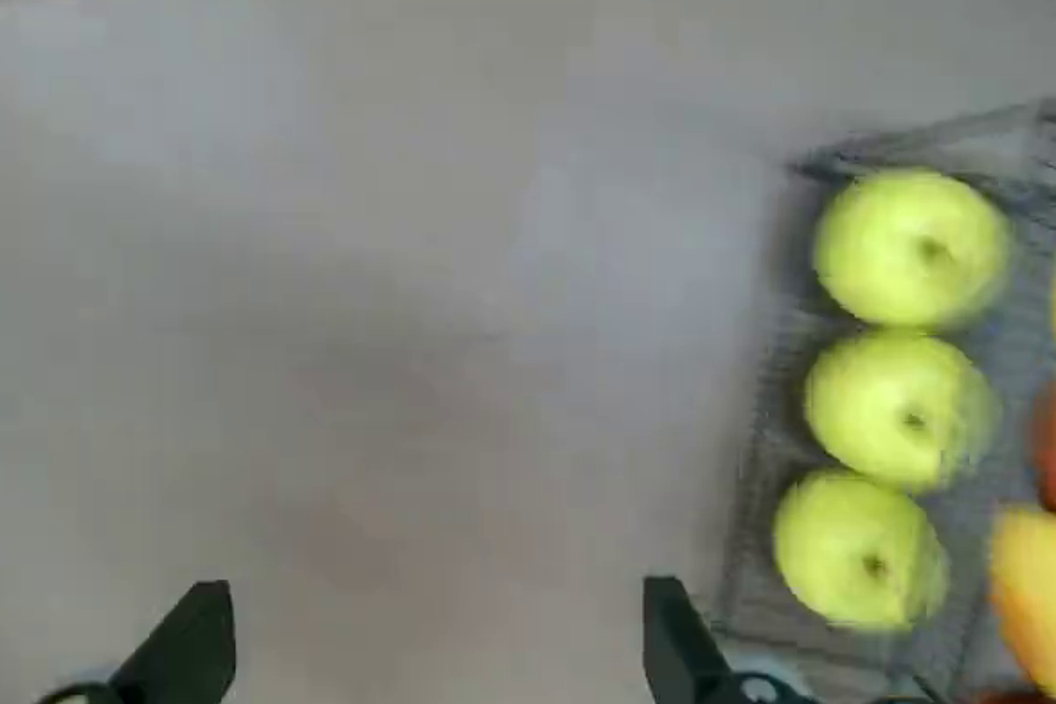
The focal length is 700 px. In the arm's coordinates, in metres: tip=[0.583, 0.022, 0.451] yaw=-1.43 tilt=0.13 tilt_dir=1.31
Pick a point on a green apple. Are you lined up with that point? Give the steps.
Green apple: pixel (914, 249)
Where the gripper would land: (537, 368)
Offset right in the picture ≈ 0.256 m
Offset up in the picture ≈ 0.090 m
Picture right, in the arm's axes = (cos(yaw), sin(yaw)) = (cos(-1.43), sin(-1.43)) = (0.140, -0.990)
Picture up, in the arm's axes = (-sin(yaw), cos(yaw)) = (0.990, 0.140)
Move = offset right × picture right + offset up × picture up = 0.256 × (0.140, -0.990) + 0.090 × (0.990, 0.140) = (0.125, -0.241) m
Goal = tip + move = (0.583, 0.022) + (0.125, -0.241) = (0.708, -0.219) m
Length of the move = √(0.125² + (-0.241)²) = 0.271 m
Lined up (within 0.02 m)? 0.271 ≥ 0.02, so no
